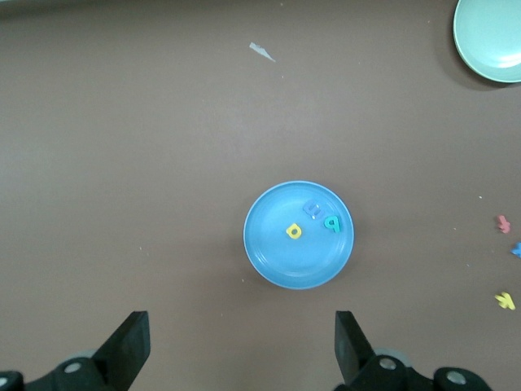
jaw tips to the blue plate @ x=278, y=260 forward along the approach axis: 416 mm.
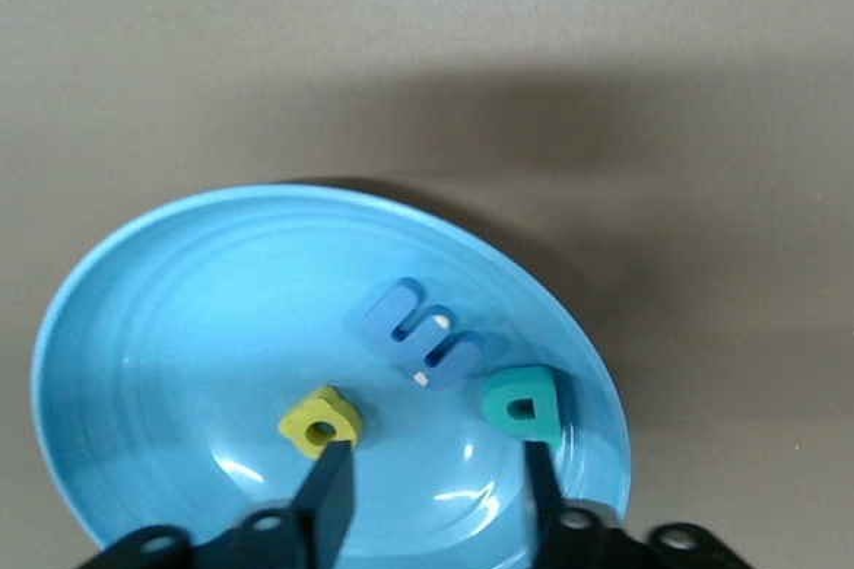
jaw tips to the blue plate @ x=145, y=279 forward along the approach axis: 19 mm.
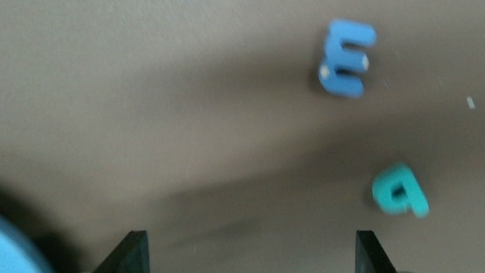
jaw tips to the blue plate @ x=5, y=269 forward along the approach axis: 25 mm.
